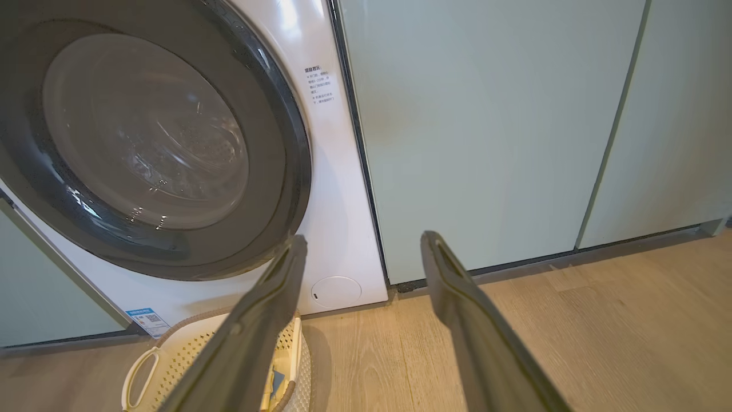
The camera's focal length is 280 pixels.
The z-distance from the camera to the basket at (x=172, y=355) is 53.2 centimeters.
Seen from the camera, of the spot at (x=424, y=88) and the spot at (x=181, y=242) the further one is the spot at (x=181, y=242).
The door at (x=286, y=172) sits 40.2 centimeters from the camera.
